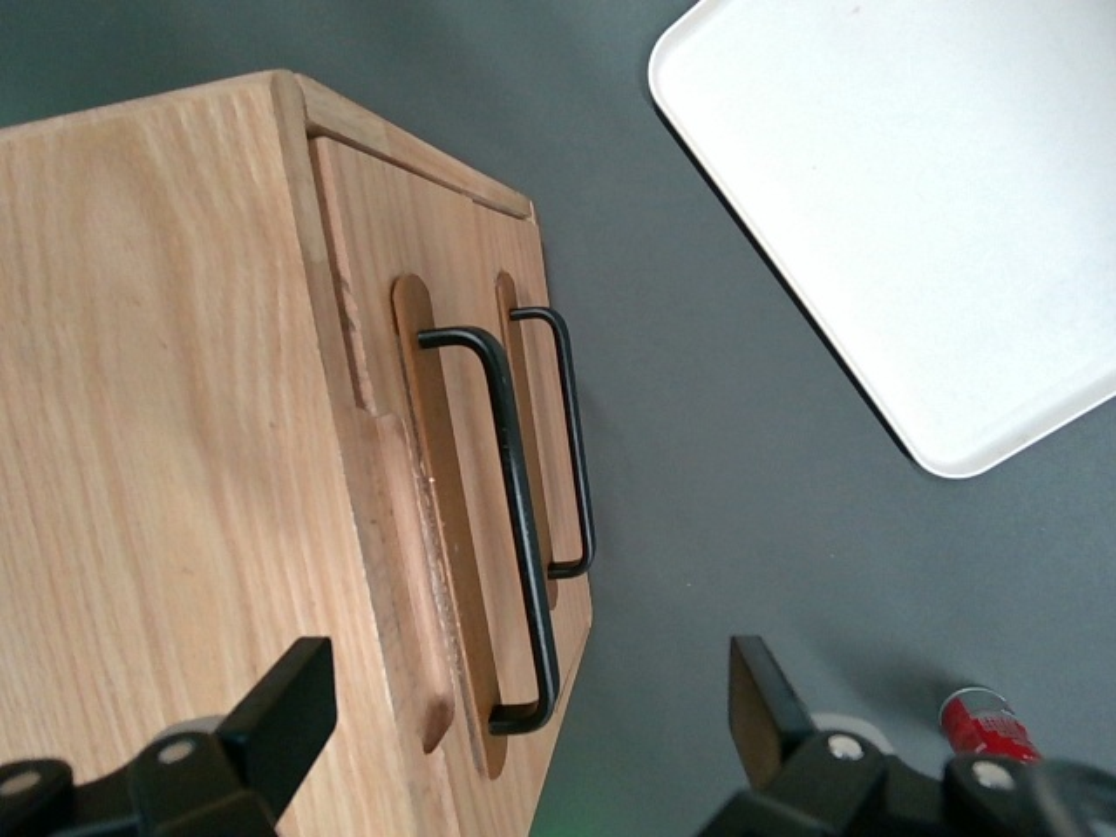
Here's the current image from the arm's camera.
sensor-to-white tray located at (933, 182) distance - 454mm.
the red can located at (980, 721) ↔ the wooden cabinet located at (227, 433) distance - 542mm.
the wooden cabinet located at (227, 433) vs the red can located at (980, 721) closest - The wooden cabinet.
